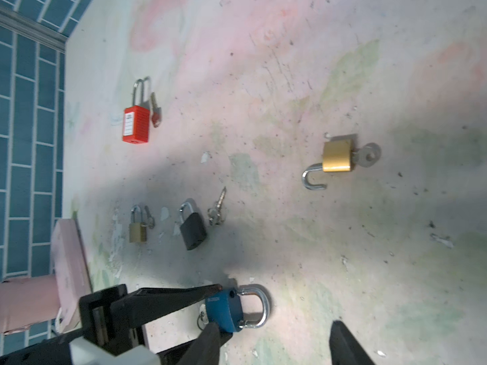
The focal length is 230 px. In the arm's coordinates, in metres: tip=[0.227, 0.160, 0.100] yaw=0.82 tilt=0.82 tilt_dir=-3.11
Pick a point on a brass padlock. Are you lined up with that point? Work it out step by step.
Brass padlock: at (336, 157)
Going straight down, the gripper lands at: (342, 286)
Offset right in the image ≈ 0.002 m
Offset up in the image ≈ 0.087 m
Image right, in the arm's axes = (cos(yaw), sin(yaw)) = (cos(0.82), sin(0.82)) = (0.682, 0.731)
Image up, in the arm's axes = (-sin(yaw), cos(yaw)) = (-0.731, 0.682)
Move = offset right * image right + offset up * image up = 0.002 * (0.682, 0.731) + 0.087 * (-0.731, 0.682) = (-0.062, 0.061) m
Goal = tip + move = (0.227, 0.160) + (-0.062, 0.061) = (0.165, 0.221) m
Length of the move = sqrt((-0.062)^2 + 0.061^2) = 0.087 m
Lined up (within 0.02 m)? 0.087 >= 0.02, so no
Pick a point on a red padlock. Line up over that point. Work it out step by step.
Red padlock: at (135, 123)
Going straight down, the gripper lands at: (342, 286)
Offset right in the image ≈ -0.280 m
Offset up in the image ≈ 0.177 m
Image right, in the arm's axes = (cos(yaw), sin(yaw)) = (cos(0.82), sin(0.82)) = (0.682, 0.731)
Image up, in the arm's axes = (-sin(yaw), cos(yaw)) = (-0.731, 0.682)
Move = offset right * image right + offset up * image up = -0.280 * (0.682, 0.731) + 0.177 * (-0.731, 0.682) = (-0.320, -0.084) m
Goal = tip + move = (0.227, 0.160) + (-0.320, -0.084) = (-0.093, 0.076) m
Length of the move = sqrt((-0.320)^2 + (-0.084)^2) = 0.331 m
Lined up before the move (within 0.02 m)? 0.331 >= 0.02, so no
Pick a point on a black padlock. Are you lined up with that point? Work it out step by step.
Black padlock: at (191, 227)
Going straight down, the gripper lands at: (342, 286)
Offset right in the image ≈ -0.163 m
Offset up in the image ≈ 0.040 m
Image right, in the arm's axes = (cos(yaw), sin(yaw)) = (cos(0.82), sin(0.82)) = (0.682, 0.731)
Image up, in the arm's axes = (-sin(yaw), cos(yaw)) = (-0.731, 0.682)
Move = offset right * image right + offset up * image up = -0.163 * (0.682, 0.731) + 0.040 * (-0.731, 0.682) = (-0.140, -0.092) m
Goal = tip + move = (0.227, 0.160) + (-0.140, -0.092) = (0.087, 0.068) m
Length of the move = sqrt((-0.140)^2 + (-0.092)^2) = 0.168 m
Lined up (within 0.02 m)? 0.168 >= 0.02, so no
